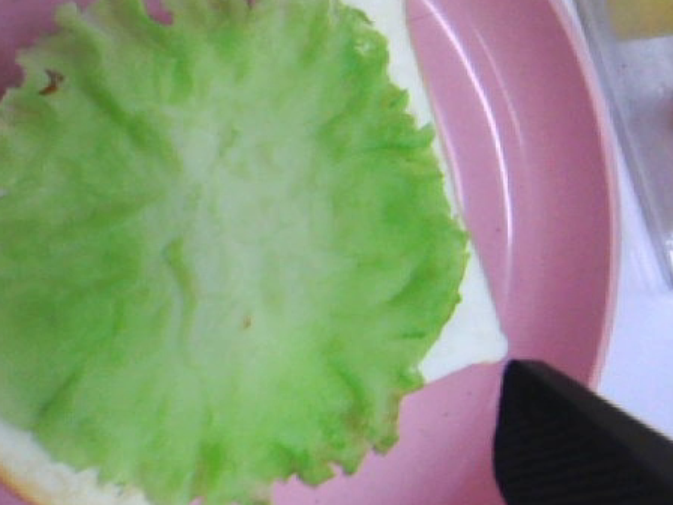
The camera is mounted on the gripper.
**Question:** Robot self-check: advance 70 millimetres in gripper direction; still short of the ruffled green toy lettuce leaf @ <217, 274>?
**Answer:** no

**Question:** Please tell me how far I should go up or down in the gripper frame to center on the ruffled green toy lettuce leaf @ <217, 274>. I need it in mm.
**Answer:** up: 5 millimetres

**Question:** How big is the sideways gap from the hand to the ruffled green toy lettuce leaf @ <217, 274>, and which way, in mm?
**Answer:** left: 2 millimetres

